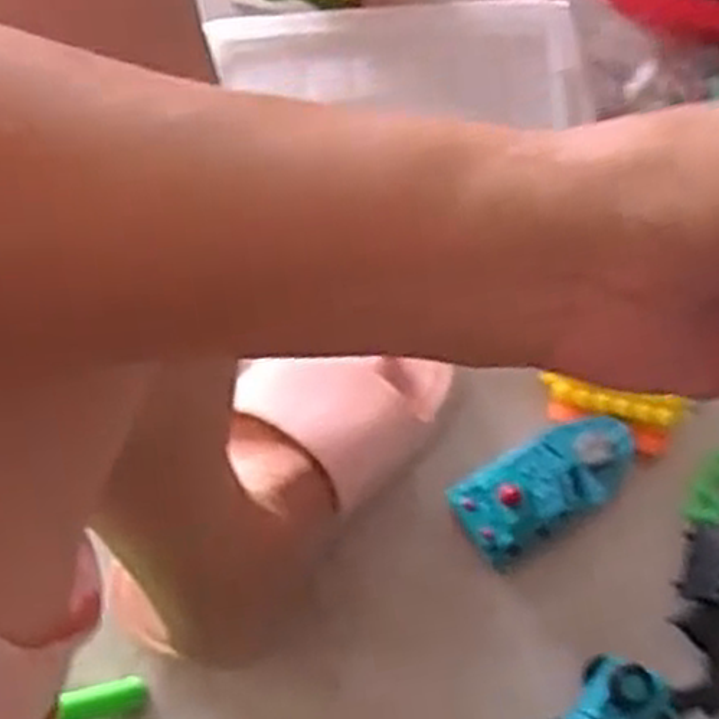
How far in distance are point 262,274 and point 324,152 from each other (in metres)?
0.029

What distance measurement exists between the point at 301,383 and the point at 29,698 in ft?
0.993

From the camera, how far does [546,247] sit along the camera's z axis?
23.6cm

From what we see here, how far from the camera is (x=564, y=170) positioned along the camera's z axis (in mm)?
236

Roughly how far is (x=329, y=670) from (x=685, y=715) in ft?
0.695

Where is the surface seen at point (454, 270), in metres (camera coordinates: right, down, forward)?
(0.021, -0.018, 0.241)

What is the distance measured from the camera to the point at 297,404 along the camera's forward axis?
64.7 centimetres

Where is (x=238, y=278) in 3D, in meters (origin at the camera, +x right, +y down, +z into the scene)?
(-0.025, -0.016, 0.251)

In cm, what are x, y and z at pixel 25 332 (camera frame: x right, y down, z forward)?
(-7.4, -0.5, 26.7)

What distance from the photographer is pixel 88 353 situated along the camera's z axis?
272mm

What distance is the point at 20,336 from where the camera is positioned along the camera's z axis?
0.878ft

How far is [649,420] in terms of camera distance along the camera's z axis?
63.3cm

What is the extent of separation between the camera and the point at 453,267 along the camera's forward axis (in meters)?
0.241

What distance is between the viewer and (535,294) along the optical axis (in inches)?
9.43

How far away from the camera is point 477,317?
0.244 m
